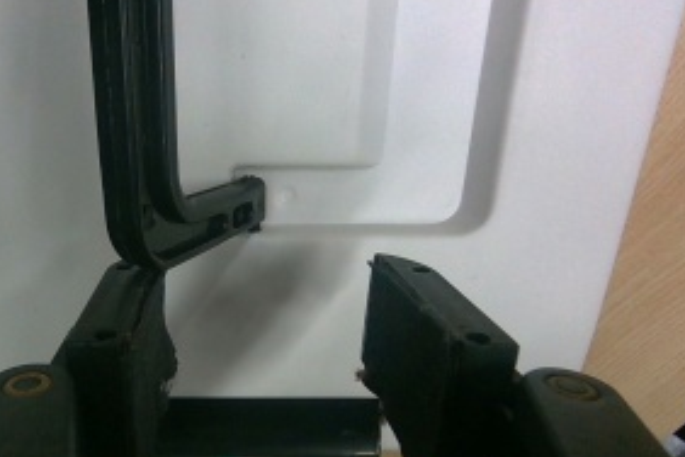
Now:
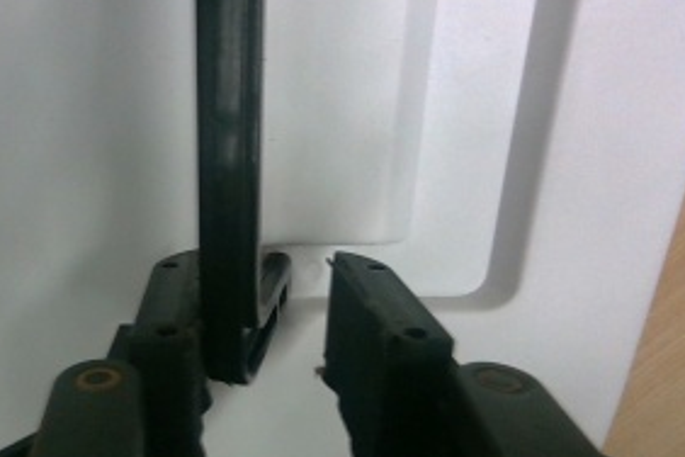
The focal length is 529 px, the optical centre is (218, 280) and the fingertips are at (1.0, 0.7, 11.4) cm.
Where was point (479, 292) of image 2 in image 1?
[454, 219]
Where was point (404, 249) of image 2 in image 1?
[378, 172]
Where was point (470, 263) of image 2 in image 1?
[443, 190]
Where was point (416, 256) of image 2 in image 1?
[389, 178]
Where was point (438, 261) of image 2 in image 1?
[411, 184]
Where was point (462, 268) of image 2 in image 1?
[436, 194]
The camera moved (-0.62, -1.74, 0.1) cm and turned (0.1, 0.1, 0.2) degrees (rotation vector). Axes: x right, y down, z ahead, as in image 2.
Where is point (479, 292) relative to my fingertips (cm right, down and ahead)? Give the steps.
In image 1: (454, 219)
Lens distortion: small
Corrected for the turn = (454, 219) rotated by (-0.1, -0.1, -0.2) degrees = (453, 219)
Parallax in y = 219 − 292 = -73 px
Pixels from centre = 219 − 280 = -61 px
Depth = (focal length × move down − pixels from centre × move ahead) ÷ parallax = (529 × (-1.74) − (-61) × 0.1) ÷ (-73) = (-920.46 − (-6.1)) ÷ (-73) = -914.36 ÷ (-73) = 12.5 cm
Right of the camera = (x − centre x) × depth ÷ focal length = (479 − 218) × 12.5 ÷ 529 = 6.2 cm
Down from the camera = (y − centre y) × depth ÷ focal length = (292 − 280) × 12.5 ÷ 529 = 0.3 cm
Offset = (right, down, depth) − fingertips = (6.2, 0.3, 12.5) − (1.0, 0.7, 11.4) = (5.2, -0.4, 1.1) cm
If I closed now, would that point be between the fingertips? no
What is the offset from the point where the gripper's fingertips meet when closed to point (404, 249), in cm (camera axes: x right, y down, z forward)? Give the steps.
In image 1: (378, 172)
Lens distortion: small
Corrected for the turn = (378, 172) rotated by (-0.1, -0.1, -0.2) degrees = (377, 172)
Parallax in y = 172 − 249 = -77 px
Pixels from centre = 172 − 280 = -108 px
Depth = (focal length × move down − pixels from centre × move ahead) ÷ parallax = (529 × (-1.74) − (-108) × 0.1) ÷ (-77) = (-920.46 − (-10.8)) ÷ (-77) = -909.66 ÷ (-77) = 11.8 cm
Right of the camera = (x − centre x) × depth ÷ focal length = (404 − 218) × 11.8 ÷ 529 = 4.1 cm
Down from the camera = (y − centre y) × depth ÷ focal length = (249 − 280) × 11.8 ÷ 529 = -0.7 cm
Offset = (right, down, depth) − fingertips = (4.1, -0.7, 11.8) − (1.0, 0.7, 11.4) = (3.1, -1.4, 0.4) cm
If I closed now, would that point be between the fingertips? maybe
